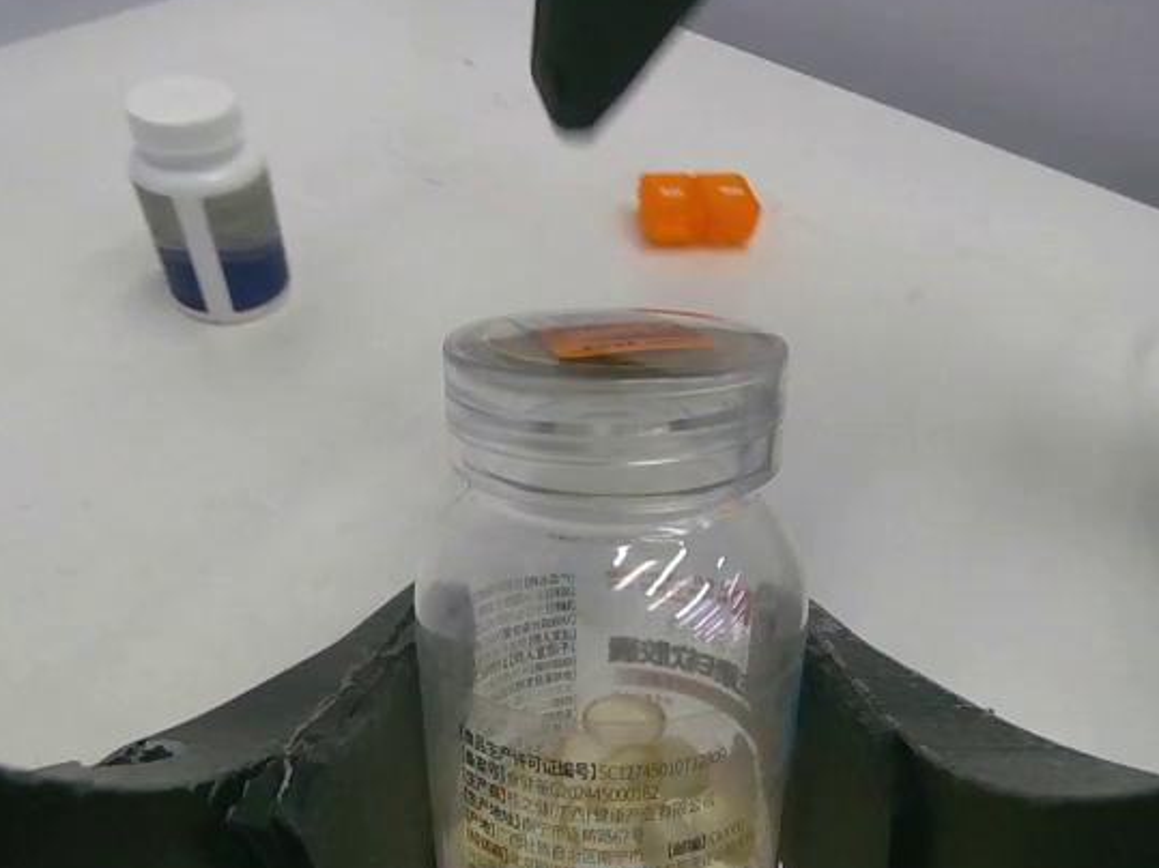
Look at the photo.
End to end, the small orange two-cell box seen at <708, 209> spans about 0.06 m.
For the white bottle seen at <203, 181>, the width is 0.05 m.
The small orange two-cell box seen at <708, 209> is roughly 0.04 m across.
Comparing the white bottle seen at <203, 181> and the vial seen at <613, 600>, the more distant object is the white bottle.
